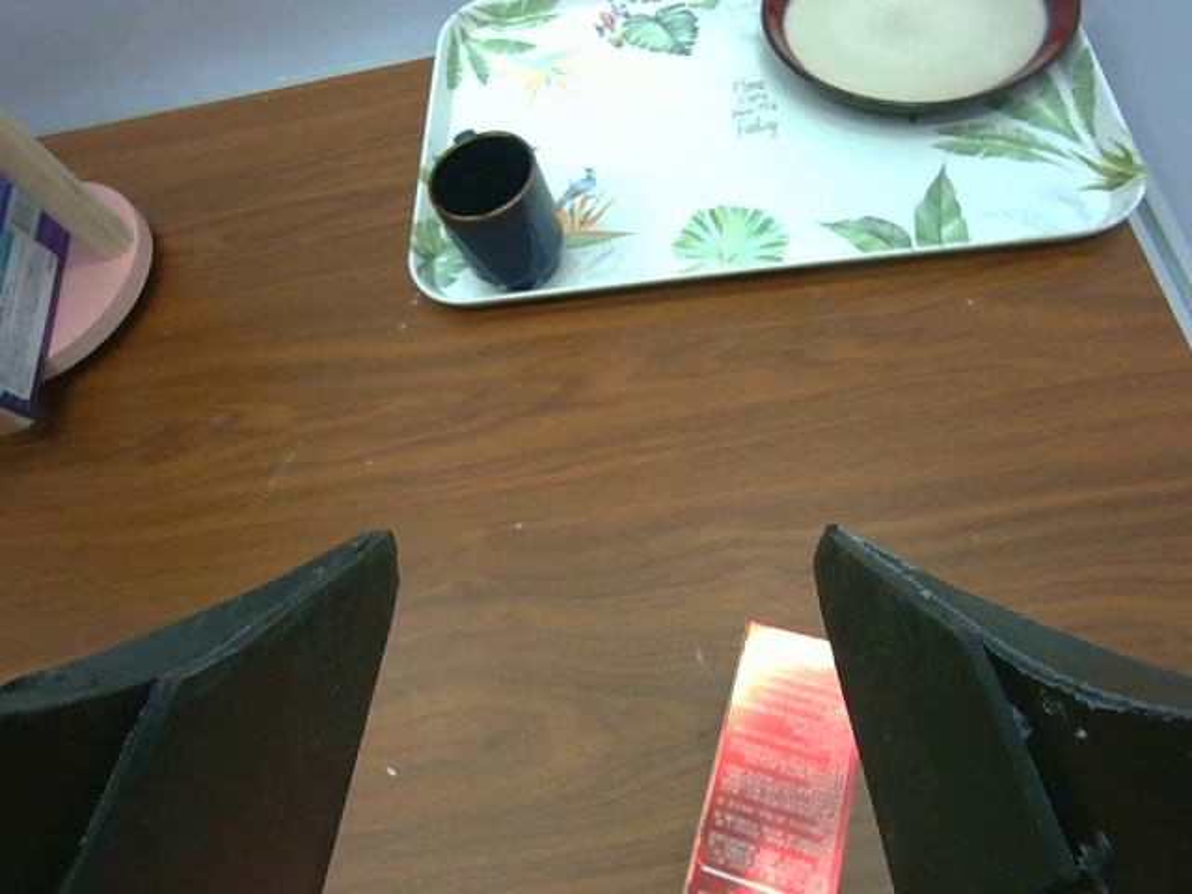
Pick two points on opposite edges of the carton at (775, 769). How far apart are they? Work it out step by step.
Physical size: about 5.5 cm
Opposite edges: (716, 756), (852, 787)
Size in the image = sqrt((852 - 716)^2 + (787 - 756)^2) = 139 px
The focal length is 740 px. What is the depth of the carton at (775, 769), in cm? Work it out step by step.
Distance from the camera = focal length * physical size / size in the image = 740 * 5.5 / 139 = 29.3 cm
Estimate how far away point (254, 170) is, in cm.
56.9
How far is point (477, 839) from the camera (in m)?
0.34
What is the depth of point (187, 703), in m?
0.08
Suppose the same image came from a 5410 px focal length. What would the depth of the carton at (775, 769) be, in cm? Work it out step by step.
Distance from the camera = focal length * physical size / size in the image = 5410 * 5.5 / 139 = 214.1 cm
